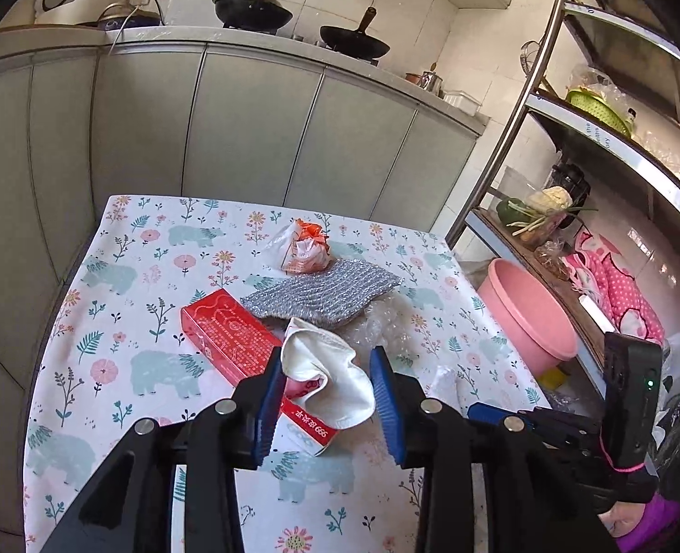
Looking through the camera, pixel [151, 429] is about 2.3 inches away.
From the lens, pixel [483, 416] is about 7.4 inches away.
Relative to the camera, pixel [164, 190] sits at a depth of 32.6 inches.
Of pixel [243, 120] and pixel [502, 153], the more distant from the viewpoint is pixel [243, 120].
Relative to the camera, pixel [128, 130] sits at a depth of 24.7 inches.
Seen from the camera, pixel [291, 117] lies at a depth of 32.4 inches.
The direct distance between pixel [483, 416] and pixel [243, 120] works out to 37.8 inches.
